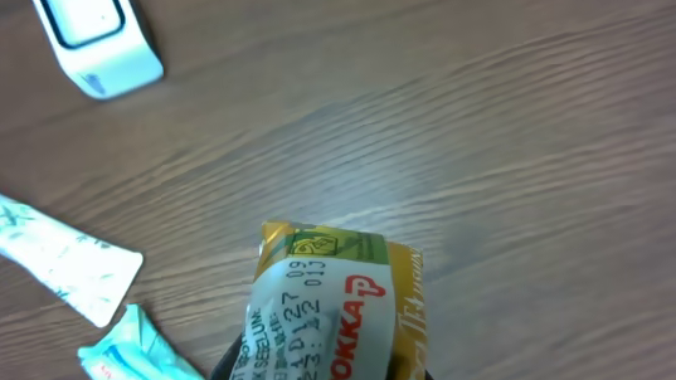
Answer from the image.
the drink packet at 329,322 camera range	6.7 cm
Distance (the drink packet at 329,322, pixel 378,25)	44.2 cm
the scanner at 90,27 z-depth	39.4 cm
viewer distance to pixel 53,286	37.8 cm
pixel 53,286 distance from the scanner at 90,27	25.8 cm
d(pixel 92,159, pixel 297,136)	22.8 cm
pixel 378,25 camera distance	45.6 cm
